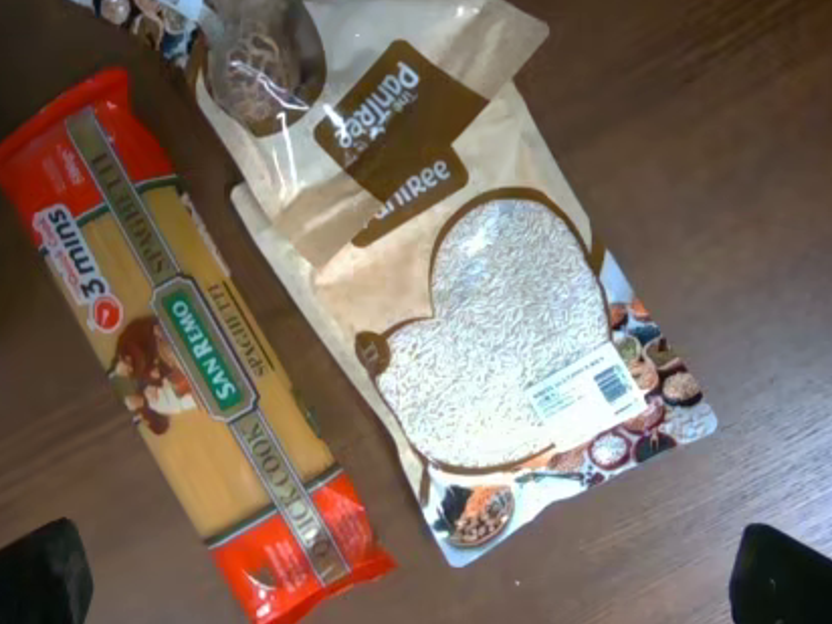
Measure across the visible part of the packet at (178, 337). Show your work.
Physical size ≈ 29.7 cm
Endpoints: (42, 111), (332, 592)
Apparent size = sqrt((332 - 42)^2 + (592 - 111)^2) = 562 px
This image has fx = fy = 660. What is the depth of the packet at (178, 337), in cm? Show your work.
Depth = focal length * physical size / apparent size = 660 * 29.7 / 562 = 34.9 cm
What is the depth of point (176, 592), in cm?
38.1
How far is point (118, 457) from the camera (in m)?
0.382
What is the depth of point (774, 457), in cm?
33.6
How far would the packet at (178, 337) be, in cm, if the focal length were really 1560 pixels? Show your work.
Depth = focal length * physical size / apparent size = 1560 * 29.7 / 562 = 82.4 cm
